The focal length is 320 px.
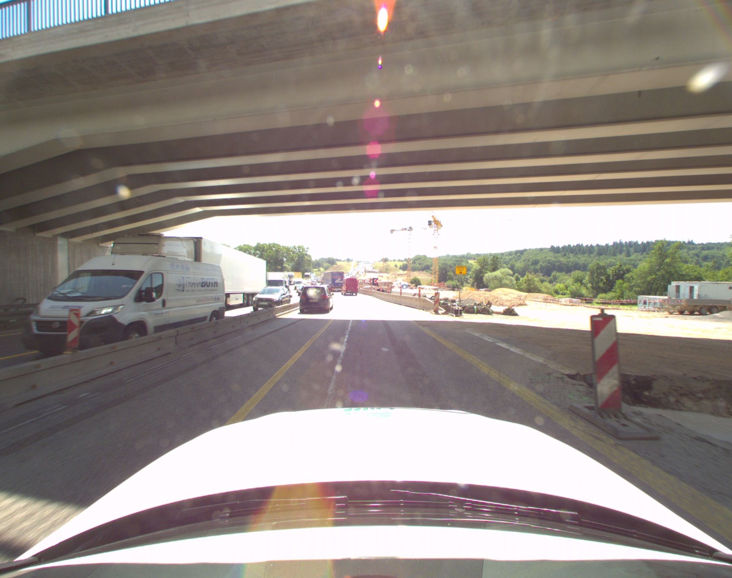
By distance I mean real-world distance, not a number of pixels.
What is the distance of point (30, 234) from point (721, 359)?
28.0m

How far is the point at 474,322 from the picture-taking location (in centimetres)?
1376

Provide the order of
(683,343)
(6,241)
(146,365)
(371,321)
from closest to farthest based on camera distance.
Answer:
(146,365), (683,343), (371,321), (6,241)

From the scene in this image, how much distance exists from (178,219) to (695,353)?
79.3 feet

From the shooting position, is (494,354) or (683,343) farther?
(683,343)

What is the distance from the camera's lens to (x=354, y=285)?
46.9 metres

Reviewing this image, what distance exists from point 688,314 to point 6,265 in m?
42.8

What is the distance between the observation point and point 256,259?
26.1m

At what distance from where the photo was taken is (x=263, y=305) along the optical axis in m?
19.9

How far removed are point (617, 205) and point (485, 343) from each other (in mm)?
11637

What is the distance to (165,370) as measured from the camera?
598 centimetres

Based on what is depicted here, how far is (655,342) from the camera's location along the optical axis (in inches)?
396

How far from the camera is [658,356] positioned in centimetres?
737

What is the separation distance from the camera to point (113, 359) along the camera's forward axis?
5.81 meters

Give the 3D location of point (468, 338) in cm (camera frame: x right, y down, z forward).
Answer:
(304, 144, 953)

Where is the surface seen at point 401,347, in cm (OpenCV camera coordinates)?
(89, 146, 802)

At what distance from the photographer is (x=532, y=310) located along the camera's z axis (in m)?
29.2

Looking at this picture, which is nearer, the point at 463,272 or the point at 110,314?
the point at 110,314

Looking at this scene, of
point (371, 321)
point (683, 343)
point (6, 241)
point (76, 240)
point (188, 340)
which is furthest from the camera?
point (76, 240)

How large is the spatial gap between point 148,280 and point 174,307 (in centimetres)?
125

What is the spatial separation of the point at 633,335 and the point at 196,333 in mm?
15087

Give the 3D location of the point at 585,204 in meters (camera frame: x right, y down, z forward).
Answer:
(10.25, -3.88, 14.94)

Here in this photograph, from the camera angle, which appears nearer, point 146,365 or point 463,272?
point 146,365
